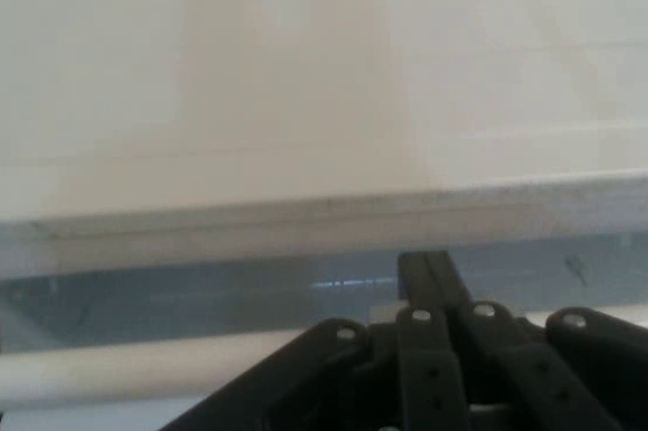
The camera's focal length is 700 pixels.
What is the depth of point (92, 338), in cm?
50.3
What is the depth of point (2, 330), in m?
0.361
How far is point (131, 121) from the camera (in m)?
0.255
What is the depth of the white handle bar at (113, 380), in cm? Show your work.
Physical span ≈ 1.7 cm
Opposite edges: (111, 347), (115, 400)
Span in the image = sqrt((115 - 111)^2 + (400 - 347)^2) = 53 px
Distance = focal length * physical span / span in the image = 700 * 1.7 / 53 = 22.5 cm
